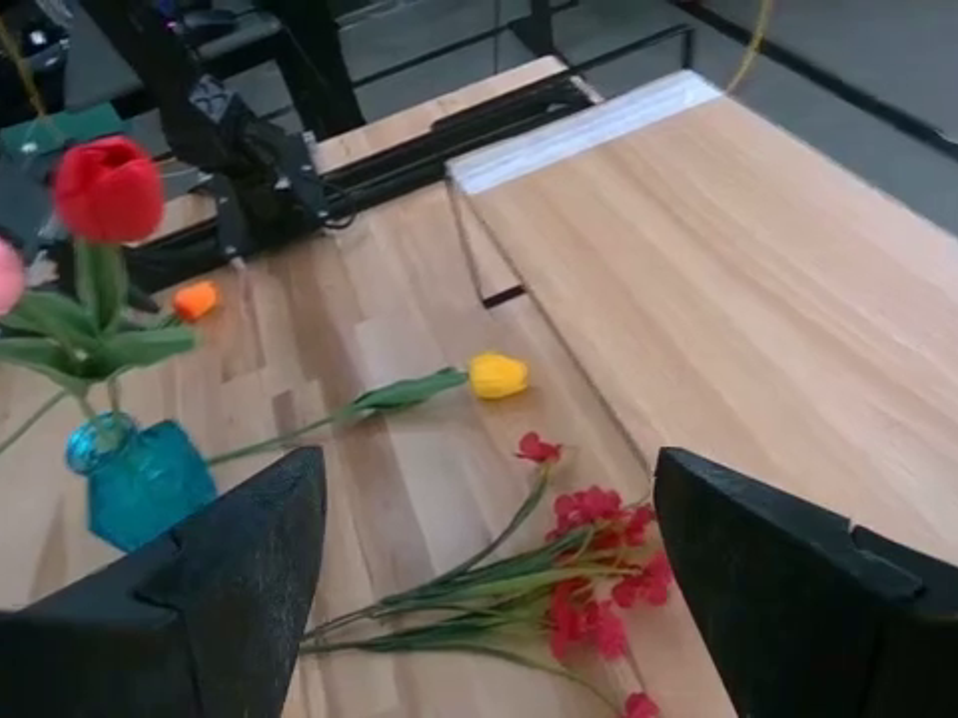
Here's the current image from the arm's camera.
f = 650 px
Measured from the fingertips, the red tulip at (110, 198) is 0.17m away.
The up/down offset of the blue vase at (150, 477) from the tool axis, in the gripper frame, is 0.16m down.
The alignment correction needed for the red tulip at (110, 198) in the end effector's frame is 0.12m left and 0.03m up.
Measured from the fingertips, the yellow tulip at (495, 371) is 0.39m away.
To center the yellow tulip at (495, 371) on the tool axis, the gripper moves 0.03m right and 0.13m down.
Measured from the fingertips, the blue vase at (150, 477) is 0.37m away.
